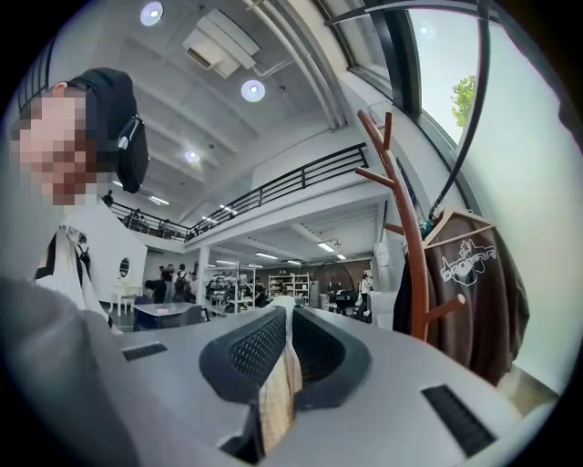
How far from point (396,203) is the wooden coat rack seen at (405,228)? Answer in a sentence.
Answer: I'd say 0.06m.
How far from point (324,120) is point (261,175)? Answer in a sentence.
Answer: I'd say 2.36m.
How far from point (336,189) is point (277,111)? Answer in a sentence.
Answer: I'd say 3.41m.
